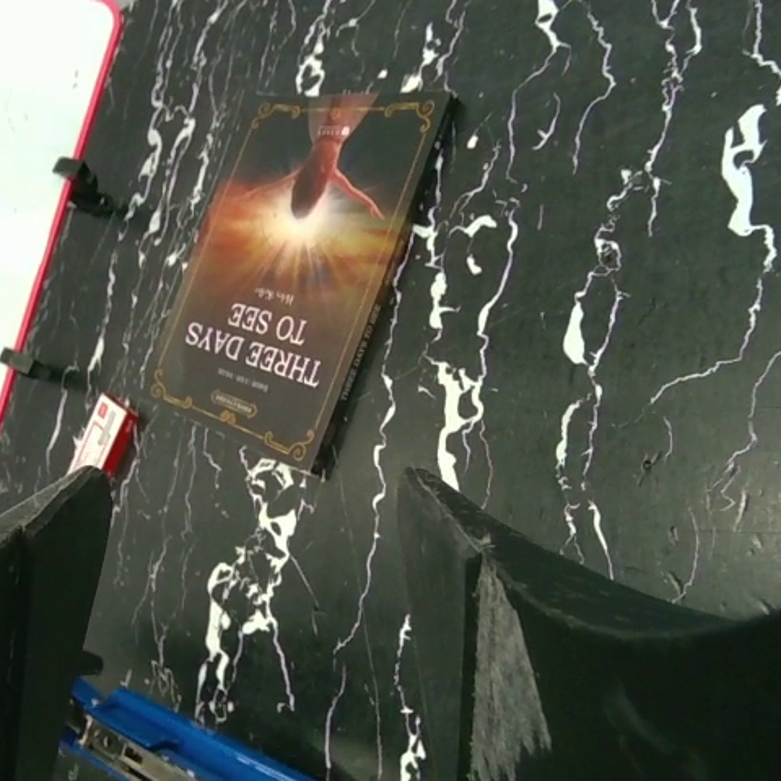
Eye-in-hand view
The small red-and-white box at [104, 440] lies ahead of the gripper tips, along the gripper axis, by 210 mm.
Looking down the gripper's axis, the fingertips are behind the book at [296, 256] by 237 mm.
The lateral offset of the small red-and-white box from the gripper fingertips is 115 mm left.
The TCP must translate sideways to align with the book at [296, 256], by 17 mm right.
